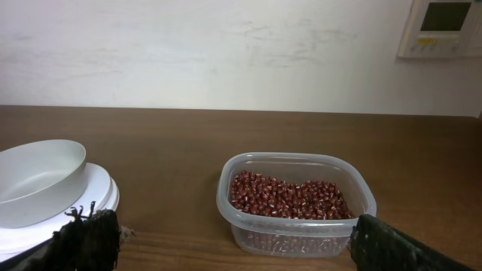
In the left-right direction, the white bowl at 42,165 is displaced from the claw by 26 cm left.
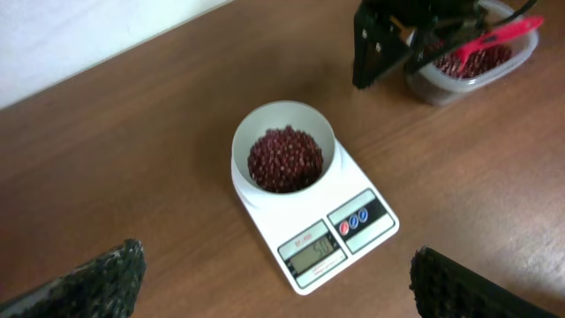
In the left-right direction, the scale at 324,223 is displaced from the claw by 5 cm right.
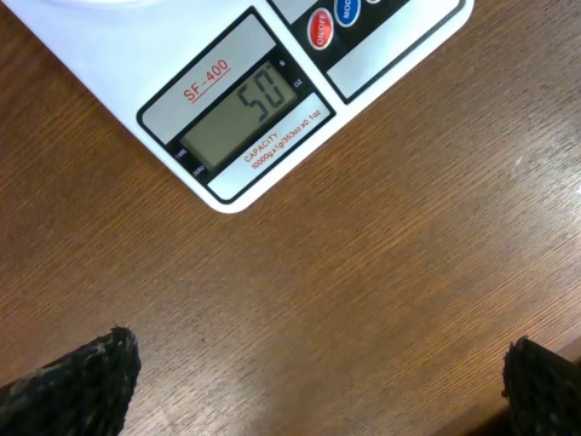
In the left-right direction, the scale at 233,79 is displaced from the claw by 4 cm left.
